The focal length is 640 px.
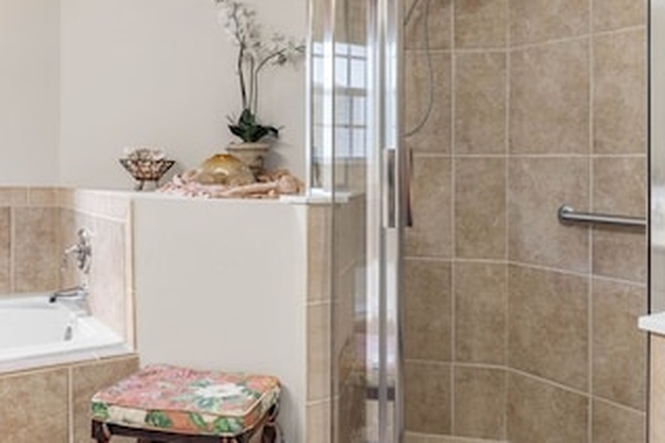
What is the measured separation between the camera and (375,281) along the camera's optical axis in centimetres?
172

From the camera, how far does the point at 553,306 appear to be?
82.9 inches

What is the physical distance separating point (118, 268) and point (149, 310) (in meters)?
0.24

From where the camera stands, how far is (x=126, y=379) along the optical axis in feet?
6.57

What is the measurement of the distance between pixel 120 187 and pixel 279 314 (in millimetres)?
1325

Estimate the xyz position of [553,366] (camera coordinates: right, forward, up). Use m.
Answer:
(0.70, 2.11, -0.46)

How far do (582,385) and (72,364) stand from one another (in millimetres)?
1579

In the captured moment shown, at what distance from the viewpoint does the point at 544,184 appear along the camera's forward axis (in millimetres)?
2083

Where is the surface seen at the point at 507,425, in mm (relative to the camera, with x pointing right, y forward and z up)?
(570, 2189, -661)

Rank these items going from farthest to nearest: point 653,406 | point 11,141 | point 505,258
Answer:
1. point 11,141
2. point 505,258
3. point 653,406

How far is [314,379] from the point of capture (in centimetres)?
202

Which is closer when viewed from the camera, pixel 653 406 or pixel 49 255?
pixel 653 406

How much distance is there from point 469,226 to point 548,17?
27.7 inches

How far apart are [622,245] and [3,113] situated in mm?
2594

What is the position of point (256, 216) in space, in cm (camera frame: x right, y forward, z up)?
(-24, 202, 2)

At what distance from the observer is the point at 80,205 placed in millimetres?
2733

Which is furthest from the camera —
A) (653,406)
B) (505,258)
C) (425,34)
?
(505,258)

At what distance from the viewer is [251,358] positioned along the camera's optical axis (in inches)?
81.6

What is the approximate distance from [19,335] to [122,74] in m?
1.24

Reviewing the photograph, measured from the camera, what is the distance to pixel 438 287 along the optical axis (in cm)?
199

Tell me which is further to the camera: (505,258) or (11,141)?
(11,141)

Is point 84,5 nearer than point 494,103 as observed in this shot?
No

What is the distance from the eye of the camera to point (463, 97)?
1.99m
